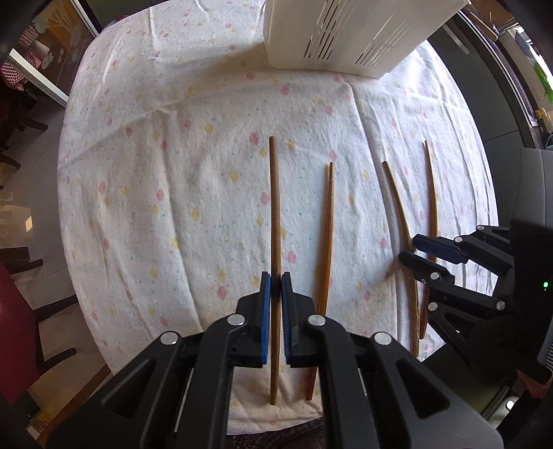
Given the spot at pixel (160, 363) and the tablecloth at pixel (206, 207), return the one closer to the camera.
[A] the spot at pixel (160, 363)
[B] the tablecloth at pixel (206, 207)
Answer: A
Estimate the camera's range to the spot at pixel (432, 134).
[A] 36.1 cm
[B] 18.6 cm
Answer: B
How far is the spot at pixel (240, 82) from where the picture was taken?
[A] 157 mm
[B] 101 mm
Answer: A
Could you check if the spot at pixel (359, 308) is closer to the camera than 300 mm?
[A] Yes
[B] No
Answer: A
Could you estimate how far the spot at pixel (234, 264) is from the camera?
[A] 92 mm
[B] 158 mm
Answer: B
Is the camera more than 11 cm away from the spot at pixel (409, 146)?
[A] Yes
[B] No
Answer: A
